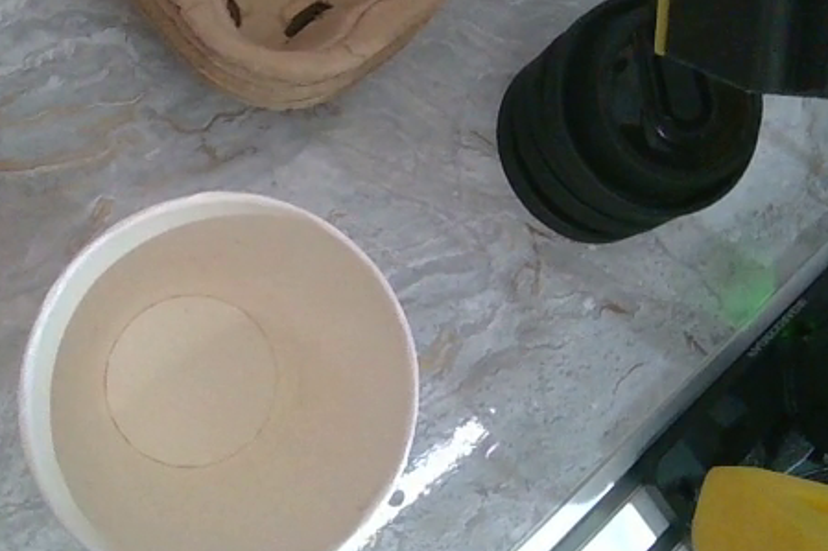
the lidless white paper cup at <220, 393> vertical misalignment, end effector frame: Down by 94 millimetres
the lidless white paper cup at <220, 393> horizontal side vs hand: Left
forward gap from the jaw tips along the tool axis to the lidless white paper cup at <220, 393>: 145 millimetres
